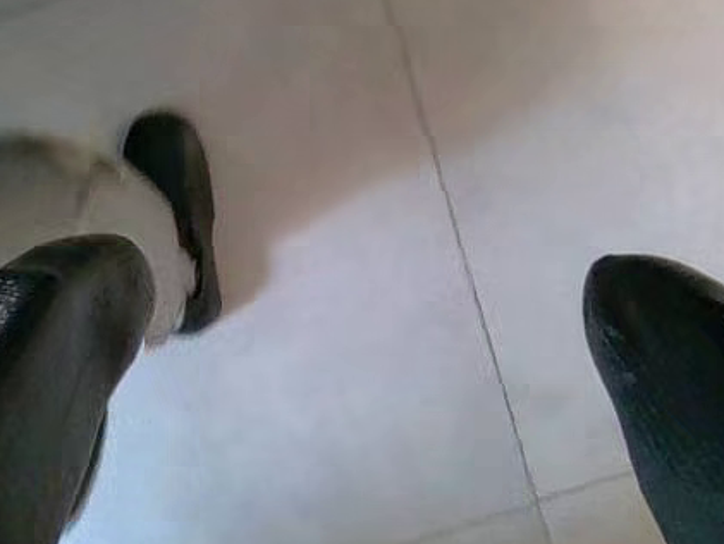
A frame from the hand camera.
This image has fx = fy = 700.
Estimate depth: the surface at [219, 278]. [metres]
0.609

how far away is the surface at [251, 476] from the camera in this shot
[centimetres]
65.2

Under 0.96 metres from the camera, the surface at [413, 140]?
Yes

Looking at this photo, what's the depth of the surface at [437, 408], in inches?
25.7

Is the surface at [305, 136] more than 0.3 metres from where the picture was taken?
Yes

